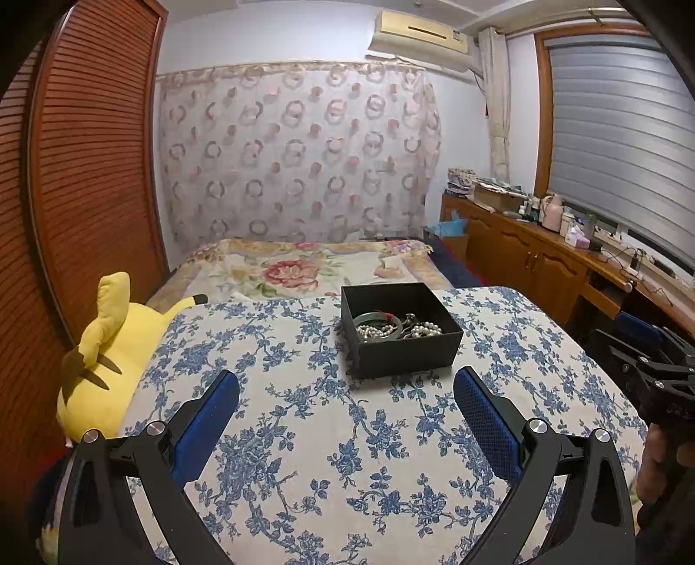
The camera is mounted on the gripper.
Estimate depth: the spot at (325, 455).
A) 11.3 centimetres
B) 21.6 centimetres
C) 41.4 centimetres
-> B) 21.6 centimetres
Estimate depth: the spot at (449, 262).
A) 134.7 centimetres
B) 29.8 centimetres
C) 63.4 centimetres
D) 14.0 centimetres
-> A) 134.7 centimetres
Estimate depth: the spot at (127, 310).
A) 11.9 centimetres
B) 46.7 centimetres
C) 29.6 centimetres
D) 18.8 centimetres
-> B) 46.7 centimetres
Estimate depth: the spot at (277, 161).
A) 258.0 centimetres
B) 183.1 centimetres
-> B) 183.1 centimetres
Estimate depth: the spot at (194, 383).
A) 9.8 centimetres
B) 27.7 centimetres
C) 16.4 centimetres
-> B) 27.7 centimetres
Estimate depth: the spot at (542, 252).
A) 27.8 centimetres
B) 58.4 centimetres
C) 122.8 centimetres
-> C) 122.8 centimetres
